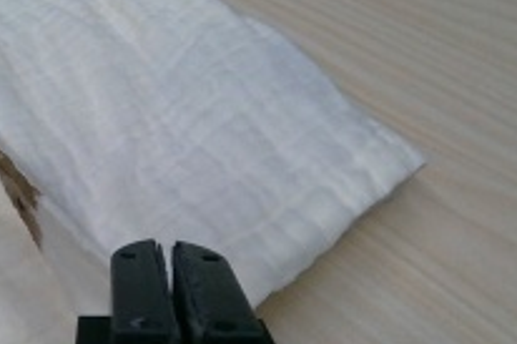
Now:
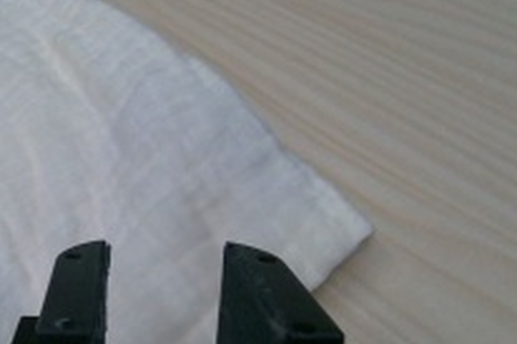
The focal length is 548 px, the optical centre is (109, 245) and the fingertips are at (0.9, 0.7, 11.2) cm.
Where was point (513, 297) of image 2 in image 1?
out of view
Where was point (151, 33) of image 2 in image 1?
out of view
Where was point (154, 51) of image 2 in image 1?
[211, 9]
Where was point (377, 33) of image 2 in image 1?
[401, 4]
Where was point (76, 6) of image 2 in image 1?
out of view
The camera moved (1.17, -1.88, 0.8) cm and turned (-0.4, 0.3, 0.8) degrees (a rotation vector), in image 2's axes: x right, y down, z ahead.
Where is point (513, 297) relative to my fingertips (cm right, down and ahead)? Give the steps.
In image 1: out of view, so can't triangulate
Depth by eye ≈ 15.8 cm
Right of the camera ≈ 11.8 cm
Down from the camera ≈ 1.5 cm
From the fingertips = (right, down, depth) − fingertips = (11.8, 1.5, 15.8) − (0.9, 0.7, 11.2) = (10.9, 0.8, 4.6) cm
Between the fingers? no
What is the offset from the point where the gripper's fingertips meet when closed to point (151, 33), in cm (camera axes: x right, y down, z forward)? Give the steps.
In image 1: out of view, so can't triangulate
Depth by eye ≈ 21.4 cm
Right of the camera = (x − centre x) × depth ÷ focal length = (151 − 109) × 21.4 ÷ 548 = 1.6 cm
Down from the camera = (y − centre y) × depth ÷ focal length = (33 − 245) × 21.4 ÷ 548 = -8.3 cm
From the fingertips = (right, down, depth) − fingertips = (1.6, -8.3, 21.4) − (0.9, 0.7, 11.2) = (0.7, -9.0, 10.2) cm
Between the fingers? no
